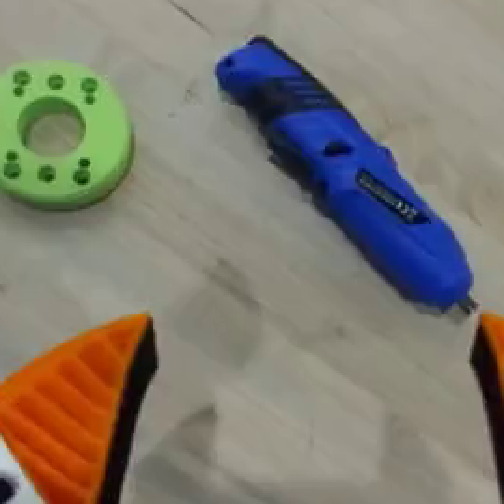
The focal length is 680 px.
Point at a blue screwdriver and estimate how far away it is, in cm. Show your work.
Position in the image: (338, 163)
Opposite edges: (322, 209), (385, 148)
Apparent span = sqrt((385 - 322)^2 + (209 - 148)^2) = 88 px
Actual span ≈ 5.3 cm
Distance from the camera = focal length * actual span / apparent span = 680 * 5.3 / 88 = 41.0 cm
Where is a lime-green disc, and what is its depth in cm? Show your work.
Position in the image: (56, 182)
Opposite edges: (52, 60), (52, 210)
Apparent span = 210 - 60 = 150 px
Actual span ≈ 9.0 cm
Distance from the camera = focal length * actual span / apparent span = 680 * 9.0 / 150 = 40.8 cm
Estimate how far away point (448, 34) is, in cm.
47.7
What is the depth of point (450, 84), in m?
0.469
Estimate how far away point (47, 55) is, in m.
0.423
